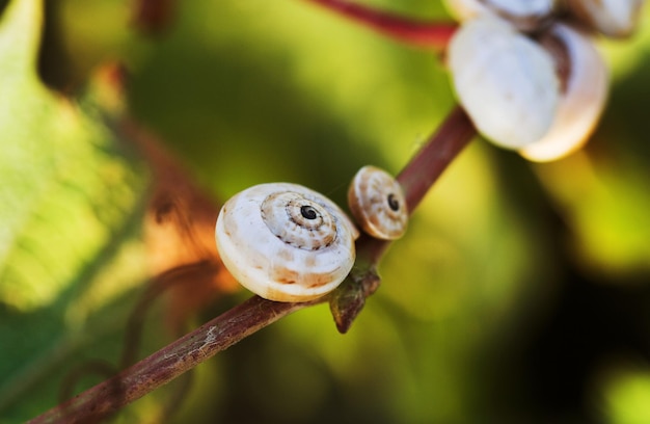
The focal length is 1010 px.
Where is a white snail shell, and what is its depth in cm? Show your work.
Position in the image: (286, 241)
Edges: (217, 222), (353, 261)
Size in pixels = sqrt((353 - 217)^2 + (261 - 222)^2) = 141 px
True size: about 1.4 cm
Depth = focal length * true size / size in pixels = 1010 * 1.4 / 141 = 10.0 cm
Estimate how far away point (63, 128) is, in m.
0.150
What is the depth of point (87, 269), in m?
0.147
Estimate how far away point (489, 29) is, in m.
0.128
